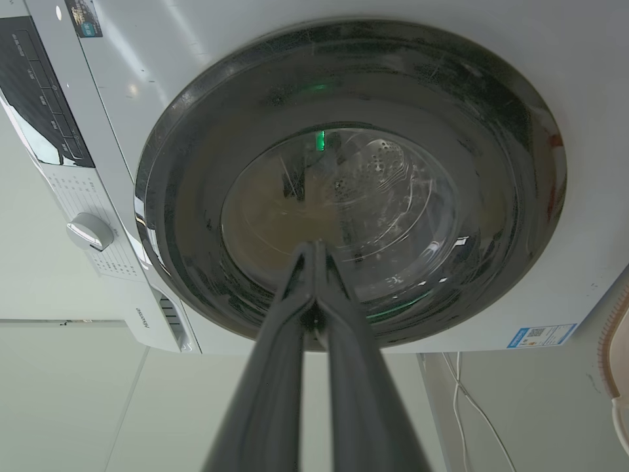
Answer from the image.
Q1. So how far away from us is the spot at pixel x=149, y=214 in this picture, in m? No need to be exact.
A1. It's 0.37 m away.

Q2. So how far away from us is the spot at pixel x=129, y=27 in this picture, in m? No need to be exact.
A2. It's 0.29 m away.

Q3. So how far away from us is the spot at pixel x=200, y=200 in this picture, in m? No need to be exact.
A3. It's 0.37 m away.

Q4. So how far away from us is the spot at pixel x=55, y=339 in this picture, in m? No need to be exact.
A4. It's 1.50 m away.

